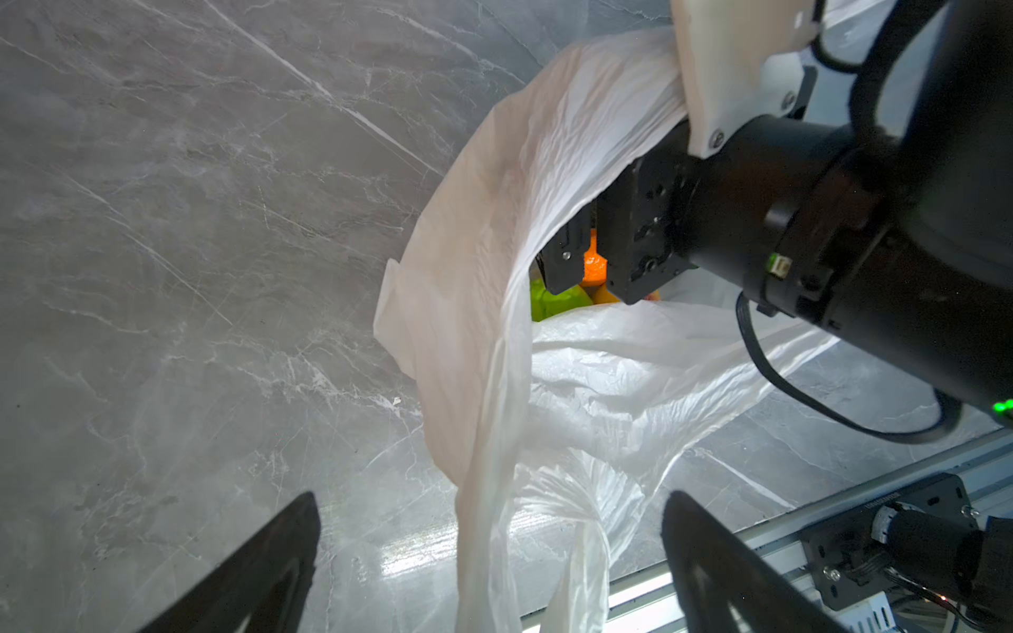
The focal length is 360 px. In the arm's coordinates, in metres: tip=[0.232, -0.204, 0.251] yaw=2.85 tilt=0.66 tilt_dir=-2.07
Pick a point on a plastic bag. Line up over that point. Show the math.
Plastic bag: pixel (596, 113)
Where the gripper would land: (454, 417)
Gap right in the picture ≈ 0.037 m
Gap up in the picture ≈ 0.118 m
Picture right, in the arm's axes = (cos(yaw), sin(yaw)) = (cos(2.85), sin(2.85)) = (-0.958, 0.287)
Picture up, in the arm's axes = (-sin(yaw), cos(yaw)) = (-0.287, -0.958)
Move = gap right * picture right + gap up * picture up = 0.037 * (-0.958, 0.287) + 0.118 * (-0.287, -0.958) = (-0.069, -0.102) m
New position = tip + move = (0.232, -0.204) + (-0.069, -0.102) = (0.163, -0.306) m
Length of the move = sqrt((-0.069)^2 + (-0.102)^2) = 0.123 m
Lined up to begin with (within 0.02 m)? 0.123 >= 0.02, so no
